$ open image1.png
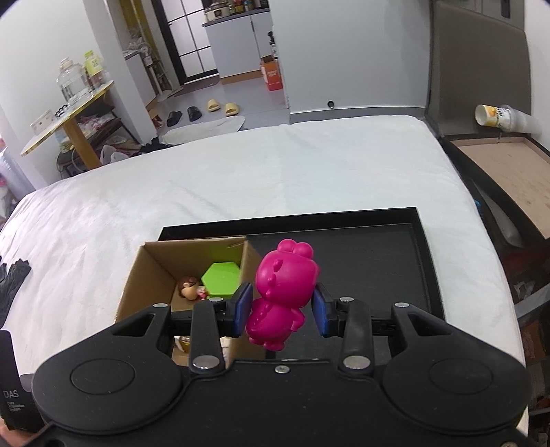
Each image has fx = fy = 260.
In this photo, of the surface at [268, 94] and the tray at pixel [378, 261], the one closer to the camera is the tray at pixel [378, 261].
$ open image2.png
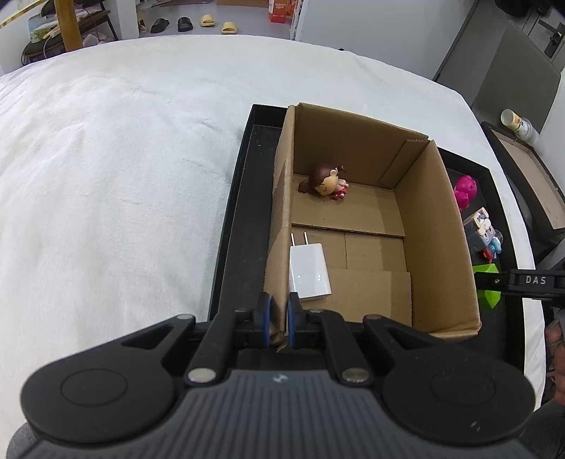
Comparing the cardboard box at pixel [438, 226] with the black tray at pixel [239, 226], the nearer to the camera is the cardboard box.
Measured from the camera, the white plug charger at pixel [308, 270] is 21 cm away.
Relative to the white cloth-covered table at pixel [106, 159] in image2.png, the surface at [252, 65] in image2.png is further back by 13 cm.
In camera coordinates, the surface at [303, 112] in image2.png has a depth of 21 cm.
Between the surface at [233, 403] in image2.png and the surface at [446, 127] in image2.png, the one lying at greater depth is the surface at [446, 127] in image2.png.
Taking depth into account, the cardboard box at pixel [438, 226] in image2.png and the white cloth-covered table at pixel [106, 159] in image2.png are 38 cm apart.
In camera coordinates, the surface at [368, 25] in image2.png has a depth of 104 cm.
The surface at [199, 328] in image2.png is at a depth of 9 cm.
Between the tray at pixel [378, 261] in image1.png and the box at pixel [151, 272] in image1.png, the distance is 29 cm.
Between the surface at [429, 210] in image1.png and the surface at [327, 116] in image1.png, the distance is 126 cm.
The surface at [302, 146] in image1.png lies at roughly 53 cm from the camera.
